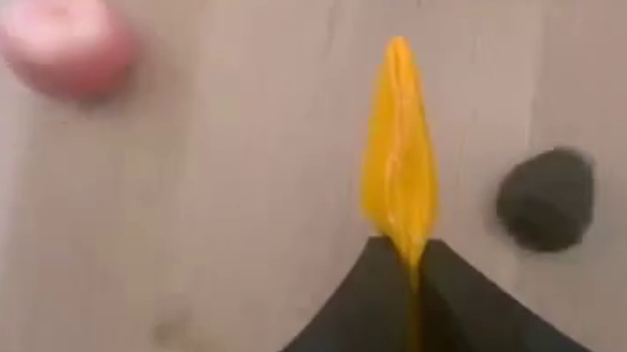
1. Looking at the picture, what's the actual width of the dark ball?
22 mm
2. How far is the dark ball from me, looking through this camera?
134 mm
